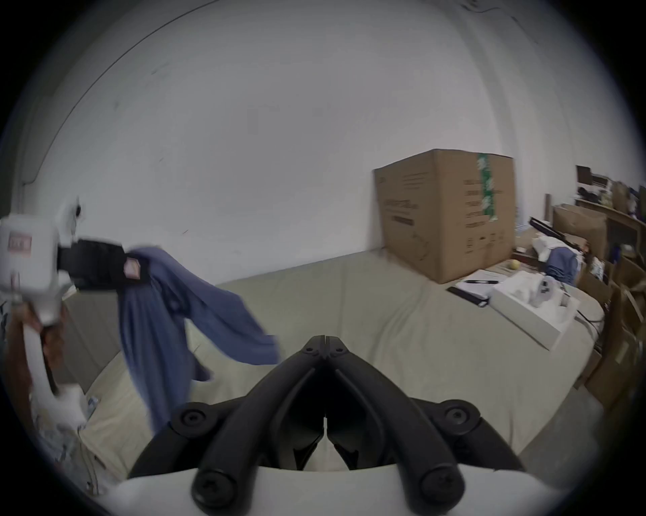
I'm wondering how far the spot at pixel (273, 168) is from the spot at pixel (342, 154). (Unit: meters) Leave out the unit. 0.409
Camera-to-spot at pixel (251, 194) range (meters)? Leave out the unit. 1.037
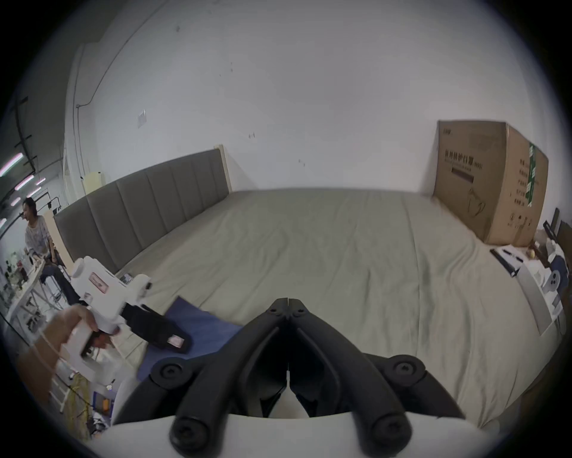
I'm wondering how far the spot at pixel (357, 160) is from the spot at pixel (261, 124). (Unit: meters) Leave out the unit. 0.665
Camera-to-spot at pixel (141, 210) range (meters)? Leave out the unit. 0.591
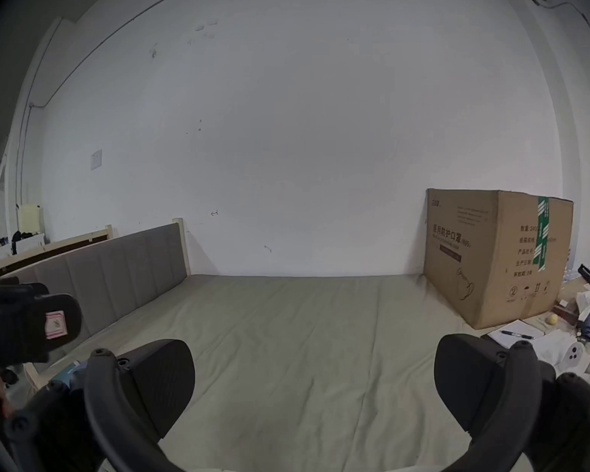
I'm wondering how far the spot at pixel (387, 286) is from the spot at pixel (261, 85). (Unit: meters) Leave out the unit. 1.337
Camera-to-spot at pixel (387, 286) range (meters)? Leave out the unit. 1.004
